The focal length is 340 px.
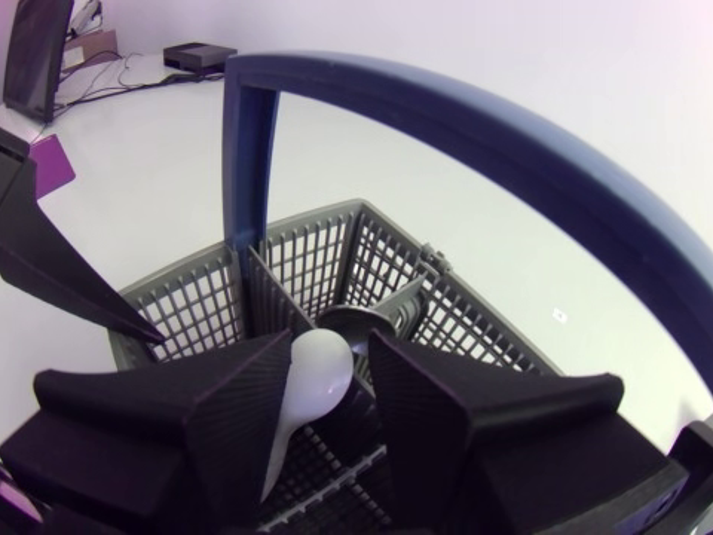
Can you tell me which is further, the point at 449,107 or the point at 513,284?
the point at 513,284

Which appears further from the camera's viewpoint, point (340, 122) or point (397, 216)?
point (340, 122)

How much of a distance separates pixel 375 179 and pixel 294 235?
0.288 metres

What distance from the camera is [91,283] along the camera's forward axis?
3.29 inches

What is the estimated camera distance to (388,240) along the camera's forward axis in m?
0.189

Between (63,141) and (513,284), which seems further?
(63,141)

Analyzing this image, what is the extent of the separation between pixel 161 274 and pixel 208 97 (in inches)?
23.93

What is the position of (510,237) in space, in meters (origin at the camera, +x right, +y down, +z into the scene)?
(0.199, -0.037, 0.405)

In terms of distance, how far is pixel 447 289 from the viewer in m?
0.173

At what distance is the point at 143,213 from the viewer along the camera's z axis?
0.321m

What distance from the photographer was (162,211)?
1.073ft

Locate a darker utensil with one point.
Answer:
[373,318]

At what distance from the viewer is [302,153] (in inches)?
18.01

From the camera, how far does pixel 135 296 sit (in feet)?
0.416

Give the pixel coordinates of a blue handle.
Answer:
(496, 135)

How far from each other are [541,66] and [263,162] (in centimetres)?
51.9

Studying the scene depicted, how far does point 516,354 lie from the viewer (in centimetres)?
15.8

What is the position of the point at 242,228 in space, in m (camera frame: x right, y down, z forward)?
(-0.052, -0.018, 0.147)

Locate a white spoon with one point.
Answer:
(320, 373)

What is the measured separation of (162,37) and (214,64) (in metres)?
0.642
